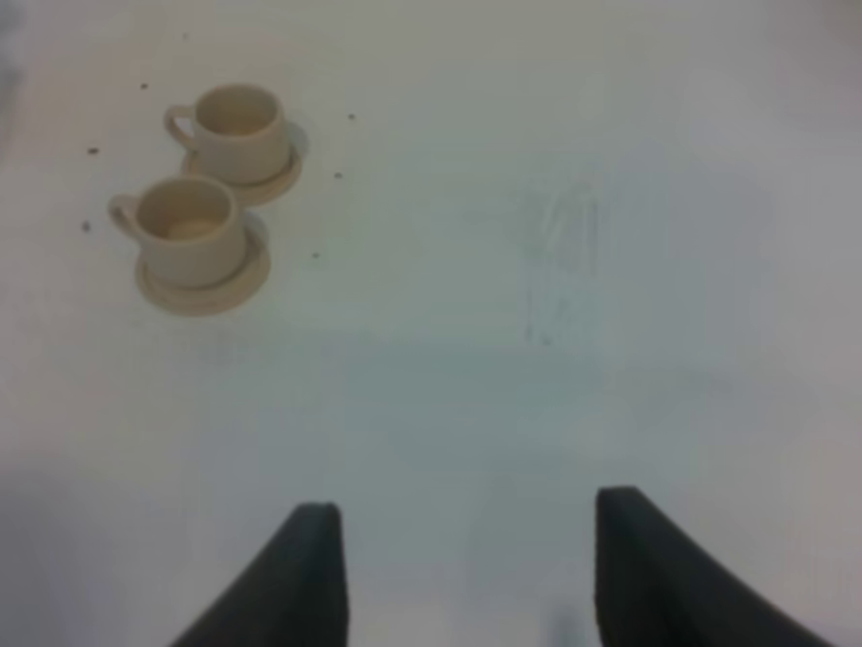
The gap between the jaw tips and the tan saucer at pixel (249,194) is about 42.8cm.
